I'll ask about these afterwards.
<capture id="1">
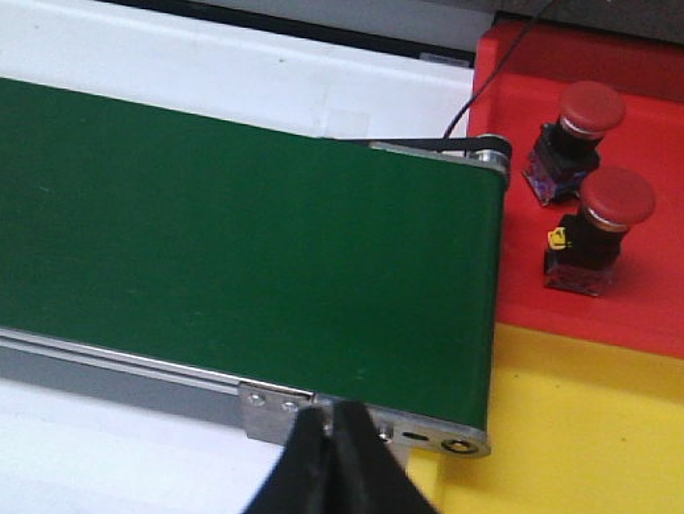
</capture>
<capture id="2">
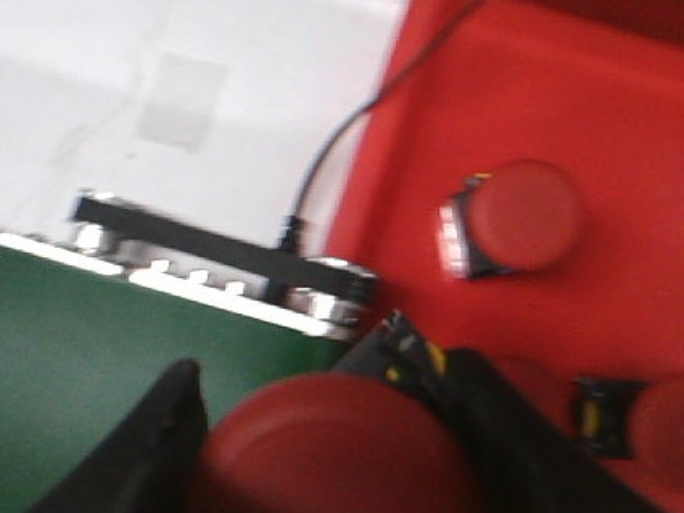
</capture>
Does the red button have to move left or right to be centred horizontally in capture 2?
left
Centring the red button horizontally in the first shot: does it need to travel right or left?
left
